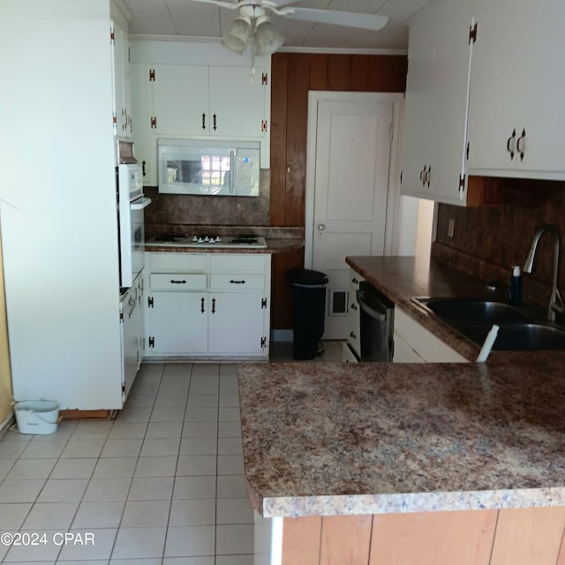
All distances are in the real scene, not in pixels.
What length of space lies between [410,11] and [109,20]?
1696mm

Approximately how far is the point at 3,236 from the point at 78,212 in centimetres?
43

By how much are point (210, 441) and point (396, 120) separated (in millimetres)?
3002

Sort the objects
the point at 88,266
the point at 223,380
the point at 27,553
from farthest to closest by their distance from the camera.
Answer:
the point at 223,380 > the point at 88,266 > the point at 27,553

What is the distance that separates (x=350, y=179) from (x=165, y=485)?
9.69 feet

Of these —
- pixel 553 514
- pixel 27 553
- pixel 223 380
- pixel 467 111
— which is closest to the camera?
pixel 553 514

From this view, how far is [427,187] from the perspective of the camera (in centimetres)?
313

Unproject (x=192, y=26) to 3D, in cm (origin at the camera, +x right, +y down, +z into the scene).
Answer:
(-62, -175, 384)

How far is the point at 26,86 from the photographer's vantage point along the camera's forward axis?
296 centimetres

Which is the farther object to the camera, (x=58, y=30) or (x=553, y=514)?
(x=58, y=30)

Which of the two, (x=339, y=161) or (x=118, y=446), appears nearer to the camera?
(x=118, y=446)

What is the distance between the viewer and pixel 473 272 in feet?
10.4

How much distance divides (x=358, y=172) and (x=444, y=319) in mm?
2656

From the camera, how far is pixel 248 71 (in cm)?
427

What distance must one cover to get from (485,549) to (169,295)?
3275 millimetres

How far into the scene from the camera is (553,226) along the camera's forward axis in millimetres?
2238

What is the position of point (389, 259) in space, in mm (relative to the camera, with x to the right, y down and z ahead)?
(707, -154, 3693)

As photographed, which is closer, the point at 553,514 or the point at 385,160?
the point at 553,514

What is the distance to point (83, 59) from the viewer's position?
297cm

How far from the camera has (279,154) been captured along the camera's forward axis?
4641 mm

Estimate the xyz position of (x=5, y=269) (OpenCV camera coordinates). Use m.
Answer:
(-1.55, -0.07, 3.13)

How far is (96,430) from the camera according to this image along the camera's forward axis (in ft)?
10.6

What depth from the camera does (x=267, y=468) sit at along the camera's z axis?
108 cm
